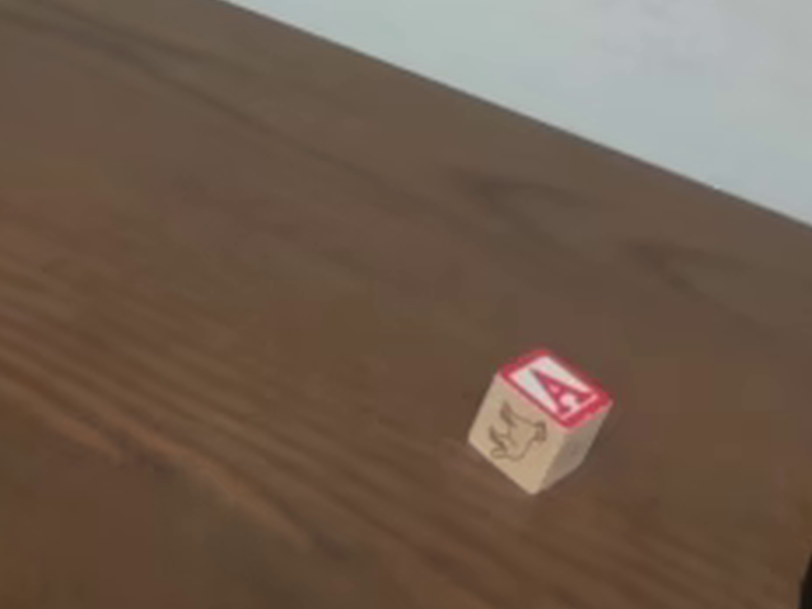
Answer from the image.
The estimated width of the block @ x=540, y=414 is 1.5 inches.
